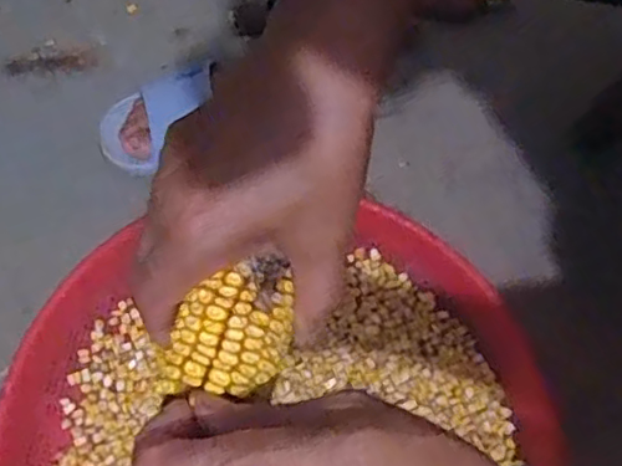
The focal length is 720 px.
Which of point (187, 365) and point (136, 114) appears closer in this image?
point (187, 365)

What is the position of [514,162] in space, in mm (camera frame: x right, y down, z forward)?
(216, -78, 783)

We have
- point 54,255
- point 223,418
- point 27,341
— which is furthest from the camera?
point 54,255

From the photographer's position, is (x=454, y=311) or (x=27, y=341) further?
(x=454, y=311)

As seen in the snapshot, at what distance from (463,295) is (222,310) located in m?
0.46

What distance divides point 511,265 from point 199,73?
38.1 cm

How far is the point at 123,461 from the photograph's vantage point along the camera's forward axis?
0.64 meters

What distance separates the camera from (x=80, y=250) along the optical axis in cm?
72.1

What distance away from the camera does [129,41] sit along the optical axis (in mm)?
803

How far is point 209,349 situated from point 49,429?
416 mm

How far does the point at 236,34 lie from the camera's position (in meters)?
0.83

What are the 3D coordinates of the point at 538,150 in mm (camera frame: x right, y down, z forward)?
(241, -90, 781)

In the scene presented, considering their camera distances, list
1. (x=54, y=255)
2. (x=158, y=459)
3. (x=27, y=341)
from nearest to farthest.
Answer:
(x=158, y=459) → (x=27, y=341) → (x=54, y=255)

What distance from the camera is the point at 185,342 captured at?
0.30 metres

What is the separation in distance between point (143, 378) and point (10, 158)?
0.913 feet

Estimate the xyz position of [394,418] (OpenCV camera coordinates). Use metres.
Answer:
(0.028, 0.062, 0.253)

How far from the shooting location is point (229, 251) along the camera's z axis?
0.910 ft

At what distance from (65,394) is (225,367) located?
0.42 m

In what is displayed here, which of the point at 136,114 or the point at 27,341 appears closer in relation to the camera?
the point at 27,341

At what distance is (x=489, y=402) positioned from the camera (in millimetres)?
685

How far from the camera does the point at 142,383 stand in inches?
26.13

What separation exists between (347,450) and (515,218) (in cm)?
58.3

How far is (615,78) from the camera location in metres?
0.74
